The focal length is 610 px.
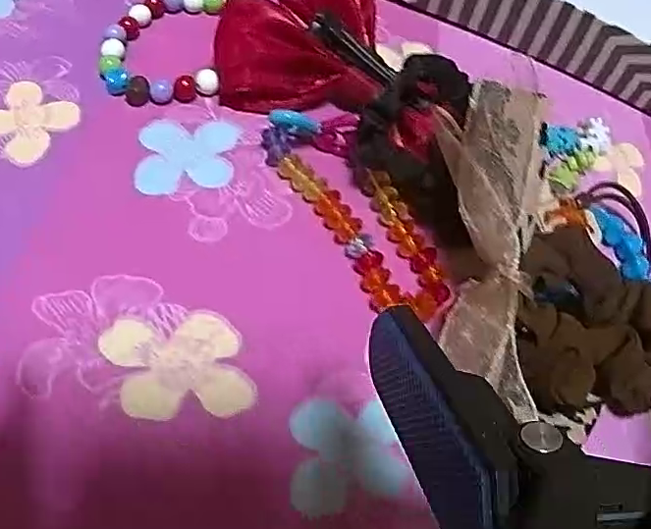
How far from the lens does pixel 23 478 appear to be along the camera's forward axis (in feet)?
0.465

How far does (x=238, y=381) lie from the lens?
17.1cm

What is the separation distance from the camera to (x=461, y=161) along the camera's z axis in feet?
0.582

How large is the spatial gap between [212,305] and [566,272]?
109 millimetres

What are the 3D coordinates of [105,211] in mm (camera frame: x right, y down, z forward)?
(-72, -17, 188)

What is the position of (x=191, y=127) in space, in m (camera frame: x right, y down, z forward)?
(-0.049, -0.050, 0.214)

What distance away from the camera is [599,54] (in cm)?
26.2

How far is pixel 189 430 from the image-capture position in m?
0.161

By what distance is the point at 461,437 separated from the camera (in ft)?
0.293

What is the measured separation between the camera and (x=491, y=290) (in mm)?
168

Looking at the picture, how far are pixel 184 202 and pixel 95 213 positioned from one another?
0.030 m

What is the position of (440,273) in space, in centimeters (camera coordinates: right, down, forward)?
(3.9, 0.4, 20.2)

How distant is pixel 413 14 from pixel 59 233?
19.9 centimetres

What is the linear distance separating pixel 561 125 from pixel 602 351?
11.9 centimetres

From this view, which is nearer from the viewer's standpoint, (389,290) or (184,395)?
(184,395)

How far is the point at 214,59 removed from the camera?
217mm

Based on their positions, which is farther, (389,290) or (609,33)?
(609,33)

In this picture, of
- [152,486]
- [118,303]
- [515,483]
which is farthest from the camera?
[118,303]

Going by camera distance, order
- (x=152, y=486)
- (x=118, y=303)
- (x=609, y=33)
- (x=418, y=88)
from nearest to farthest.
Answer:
(x=152, y=486) → (x=118, y=303) → (x=418, y=88) → (x=609, y=33)

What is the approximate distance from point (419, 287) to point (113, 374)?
0.100 meters

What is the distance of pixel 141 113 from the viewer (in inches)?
8.36

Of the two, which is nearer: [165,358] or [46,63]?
[165,358]
